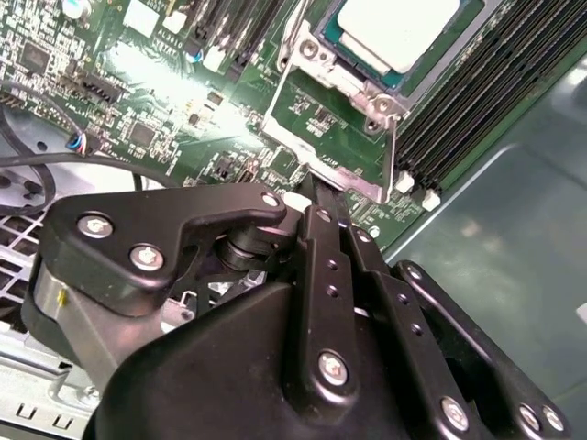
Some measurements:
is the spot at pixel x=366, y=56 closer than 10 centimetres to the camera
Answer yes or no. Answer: no
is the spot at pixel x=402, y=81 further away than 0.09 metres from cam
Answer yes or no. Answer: yes
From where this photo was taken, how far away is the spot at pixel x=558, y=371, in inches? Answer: approximately 4.9 inches
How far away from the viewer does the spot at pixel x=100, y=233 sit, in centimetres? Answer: approximately 7.0 centimetres
